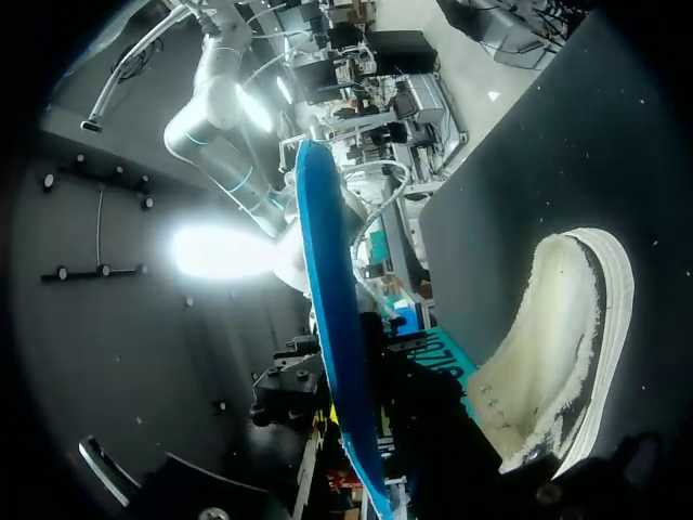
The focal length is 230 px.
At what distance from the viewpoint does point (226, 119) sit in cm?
34.0

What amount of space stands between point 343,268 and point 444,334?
0.575 metres

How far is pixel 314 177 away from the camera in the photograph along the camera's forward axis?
67mm

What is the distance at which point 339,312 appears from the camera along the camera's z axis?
2.73 inches

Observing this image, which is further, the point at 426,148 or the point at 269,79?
the point at 269,79

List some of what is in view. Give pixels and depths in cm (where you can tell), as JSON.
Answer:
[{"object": "shoe", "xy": [552, 347]}, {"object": "insole", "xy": [330, 359], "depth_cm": 6.8}]

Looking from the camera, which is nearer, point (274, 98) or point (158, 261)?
point (158, 261)

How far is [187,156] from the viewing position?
0.362 m

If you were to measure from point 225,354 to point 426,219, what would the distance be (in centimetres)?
248.2

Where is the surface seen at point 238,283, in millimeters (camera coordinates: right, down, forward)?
(-1450, 195, 2634)

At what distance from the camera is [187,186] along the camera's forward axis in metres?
1.876

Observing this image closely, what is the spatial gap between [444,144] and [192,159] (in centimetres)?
185.1

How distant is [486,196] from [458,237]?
0.145 meters

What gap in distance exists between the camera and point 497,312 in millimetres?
271

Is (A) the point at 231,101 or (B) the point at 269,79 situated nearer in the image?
(A) the point at 231,101

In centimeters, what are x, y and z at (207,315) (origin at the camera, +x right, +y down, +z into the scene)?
(-152.7, 50.0, 200.3)

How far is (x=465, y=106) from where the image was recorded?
116.6 cm

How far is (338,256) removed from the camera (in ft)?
0.235
